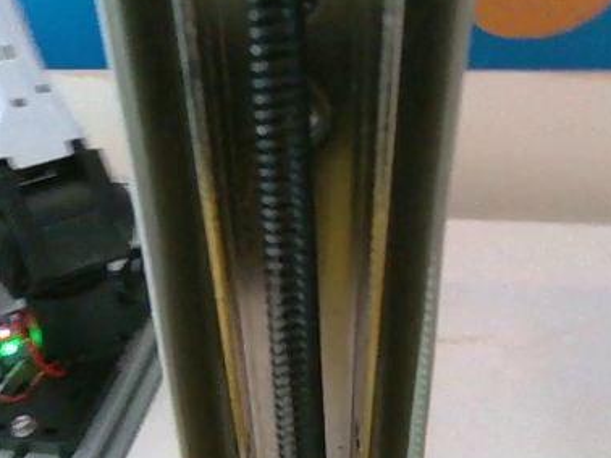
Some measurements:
the spot at pixel (154, 339)/the spot at pixel (573, 59) closer to camera: The spot at pixel (154, 339)
range to the spot at pixel (529, 408): 40 centimetres
the spot at pixel (39, 183)–the spot at pixel (600, 348) distance: 40 centimetres
distance camera to the spot at pixel (600, 348): 46 centimetres
the spot at pixel (39, 183) observed depth: 38 centimetres
camera range to the spot at pixel (42, 230): 37 centimetres
